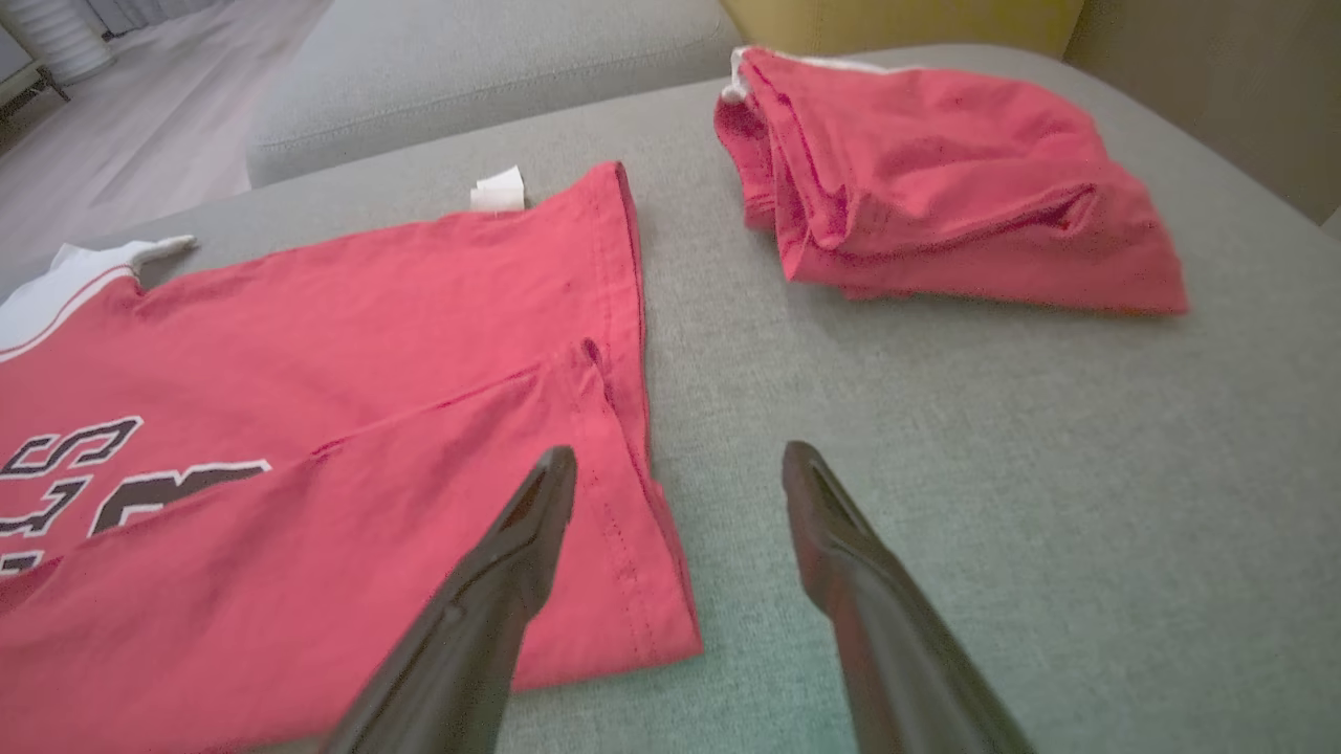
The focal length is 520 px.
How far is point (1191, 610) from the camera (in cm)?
13.6
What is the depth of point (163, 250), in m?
0.30
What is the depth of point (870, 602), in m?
0.07
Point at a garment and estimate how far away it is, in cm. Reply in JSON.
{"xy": [933, 181], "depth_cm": 18.1}
